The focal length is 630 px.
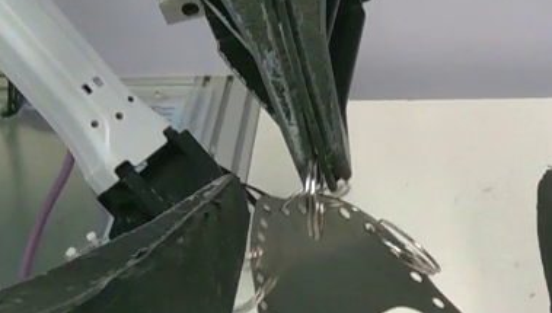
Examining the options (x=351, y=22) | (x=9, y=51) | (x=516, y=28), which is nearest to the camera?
(x=351, y=22)

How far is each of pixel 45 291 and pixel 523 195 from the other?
2.004 feet

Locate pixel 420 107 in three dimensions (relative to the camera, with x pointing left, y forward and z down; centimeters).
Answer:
(-17.8, 75.5, -6.0)

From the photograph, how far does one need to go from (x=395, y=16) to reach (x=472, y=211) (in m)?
0.266

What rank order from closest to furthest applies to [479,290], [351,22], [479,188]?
[351,22]
[479,290]
[479,188]

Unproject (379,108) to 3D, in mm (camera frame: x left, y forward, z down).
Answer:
(-129, 763, -59)

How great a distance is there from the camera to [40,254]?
2.132 feet

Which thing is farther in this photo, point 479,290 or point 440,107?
point 440,107

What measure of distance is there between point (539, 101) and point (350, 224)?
0.638m

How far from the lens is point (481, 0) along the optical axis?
0.720m

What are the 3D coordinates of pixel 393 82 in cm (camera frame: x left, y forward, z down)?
(-15.6, 81.0, -9.7)

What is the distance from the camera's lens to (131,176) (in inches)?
19.70

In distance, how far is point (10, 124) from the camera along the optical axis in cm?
80.4

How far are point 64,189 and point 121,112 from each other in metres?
0.231

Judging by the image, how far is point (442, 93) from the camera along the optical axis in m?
0.810

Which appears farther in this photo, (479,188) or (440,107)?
(440,107)

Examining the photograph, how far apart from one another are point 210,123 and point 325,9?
0.596 metres

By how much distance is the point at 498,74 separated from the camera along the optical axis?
0.783 m

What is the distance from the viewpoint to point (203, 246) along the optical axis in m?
0.121

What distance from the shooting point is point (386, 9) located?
0.743m

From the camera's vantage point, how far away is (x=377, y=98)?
82.6 cm
